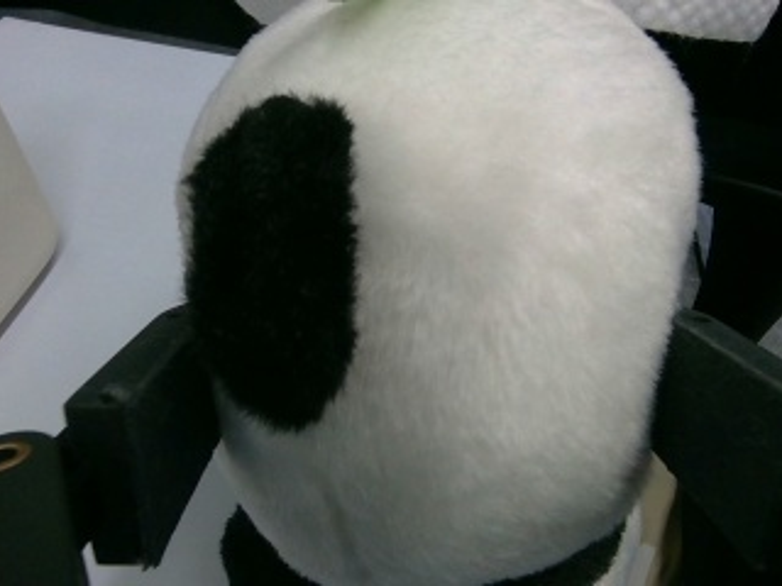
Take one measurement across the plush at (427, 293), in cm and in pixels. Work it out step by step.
True size ≈ 6.9 cm
Edges: (186, 293), (675, 293)
Size in pixels = 675 - 186 = 489 px
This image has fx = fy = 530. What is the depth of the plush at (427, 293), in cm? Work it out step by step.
Distance = focal length * true size / size in pixels = 530 * 6.9 / 489 = 7.5 cm
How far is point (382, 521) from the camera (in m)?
0.08
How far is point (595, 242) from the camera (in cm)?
8.0
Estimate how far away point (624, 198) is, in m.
0.08
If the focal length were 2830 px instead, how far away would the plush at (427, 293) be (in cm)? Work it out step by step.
Distance = focal length * true size / size in pixels = 2830 * 6.9 / 489 = 39.9 cm
